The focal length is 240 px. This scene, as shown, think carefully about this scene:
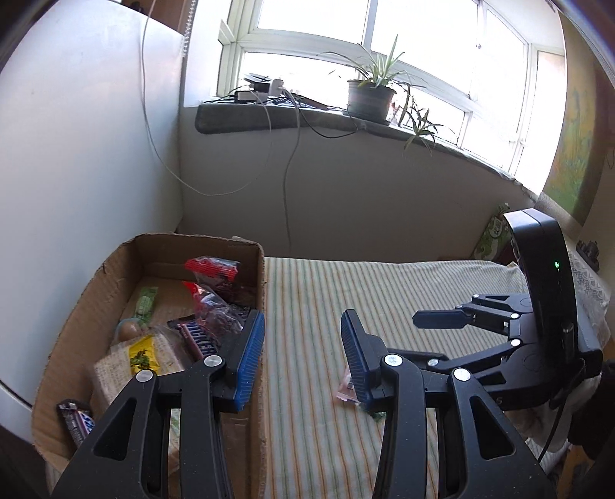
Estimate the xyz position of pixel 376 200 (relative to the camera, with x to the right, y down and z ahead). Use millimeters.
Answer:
(216, -159, 661)

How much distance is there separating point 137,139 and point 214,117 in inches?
9.09

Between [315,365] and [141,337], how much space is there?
6.17 inches

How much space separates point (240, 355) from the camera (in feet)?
0.260

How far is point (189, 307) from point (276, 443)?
0.163 m

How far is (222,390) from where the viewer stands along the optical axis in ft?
0.213

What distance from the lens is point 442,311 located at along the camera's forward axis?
18.0 centimetres

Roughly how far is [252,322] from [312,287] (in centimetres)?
19.0

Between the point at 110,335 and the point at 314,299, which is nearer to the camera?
the point at 110,335

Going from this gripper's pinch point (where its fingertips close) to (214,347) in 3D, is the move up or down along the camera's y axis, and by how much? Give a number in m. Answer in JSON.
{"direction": "down", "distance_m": 0.043}

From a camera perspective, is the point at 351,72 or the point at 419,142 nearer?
the point at 419,142

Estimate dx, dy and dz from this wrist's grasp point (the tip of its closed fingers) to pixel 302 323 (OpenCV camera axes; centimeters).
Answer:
(0.0, 3.8, 11.3)

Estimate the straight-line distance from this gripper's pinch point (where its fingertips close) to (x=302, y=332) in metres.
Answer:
0.114

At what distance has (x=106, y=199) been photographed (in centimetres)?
24.4

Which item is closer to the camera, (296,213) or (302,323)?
(302,323)

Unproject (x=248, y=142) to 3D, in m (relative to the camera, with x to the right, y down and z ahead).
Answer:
(-0.132, -0.275, 0.524)

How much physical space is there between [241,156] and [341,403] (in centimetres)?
55.7

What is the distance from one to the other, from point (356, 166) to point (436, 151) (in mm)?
279

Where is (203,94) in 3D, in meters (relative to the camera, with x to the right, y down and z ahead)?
(-0.313, -0.504, 0.568)

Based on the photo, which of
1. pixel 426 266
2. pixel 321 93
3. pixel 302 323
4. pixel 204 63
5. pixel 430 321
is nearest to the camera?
pixel 430 321

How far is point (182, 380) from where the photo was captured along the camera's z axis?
0.214 feet

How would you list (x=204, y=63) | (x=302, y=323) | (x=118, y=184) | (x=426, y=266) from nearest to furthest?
(x=302, y=323) < (x=118, y=184) < (x=426, y=266) < (x=204, y=63)

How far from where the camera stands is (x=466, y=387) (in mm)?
55

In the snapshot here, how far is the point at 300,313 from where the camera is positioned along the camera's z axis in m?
0.254

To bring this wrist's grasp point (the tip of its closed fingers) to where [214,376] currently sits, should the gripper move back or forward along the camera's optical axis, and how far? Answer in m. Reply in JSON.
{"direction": "back", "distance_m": 0.062}

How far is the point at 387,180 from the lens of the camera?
2.057ft

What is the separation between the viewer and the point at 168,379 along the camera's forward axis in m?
0.066
